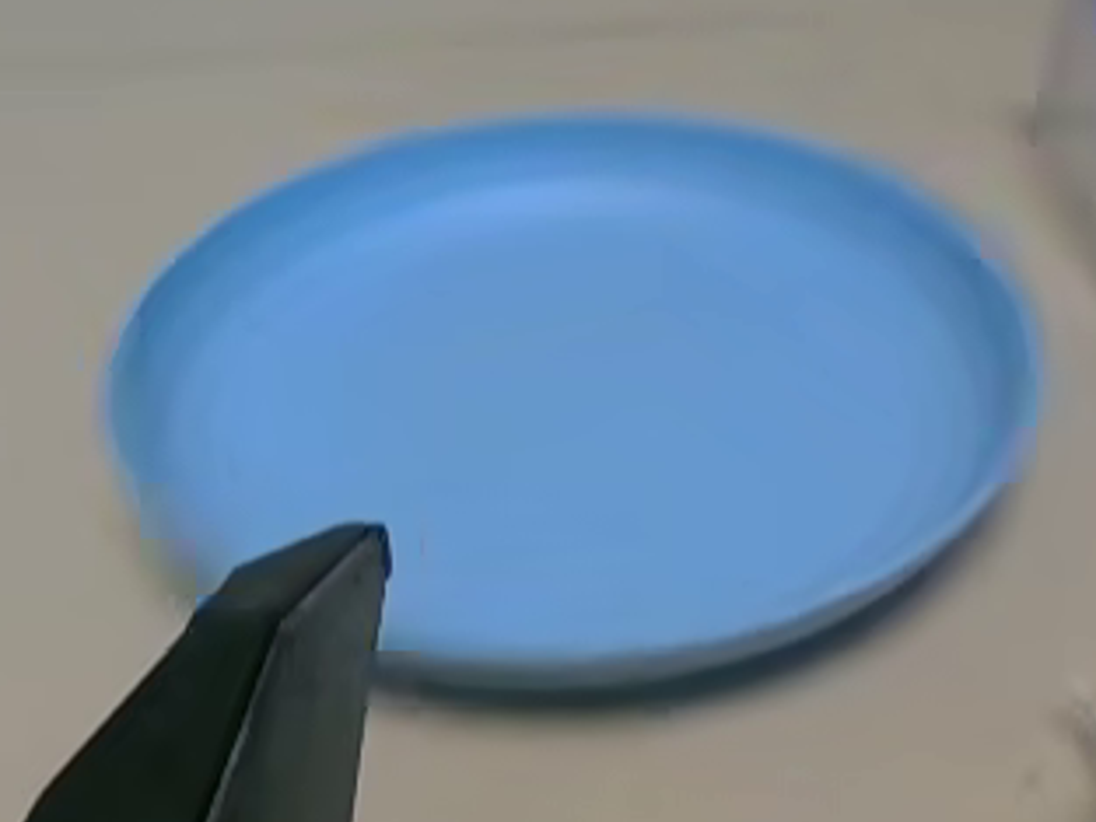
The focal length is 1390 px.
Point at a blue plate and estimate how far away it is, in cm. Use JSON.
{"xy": [663, 383], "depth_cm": 30.5}
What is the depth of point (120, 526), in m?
0.276
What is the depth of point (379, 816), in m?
0.222
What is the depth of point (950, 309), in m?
0.312
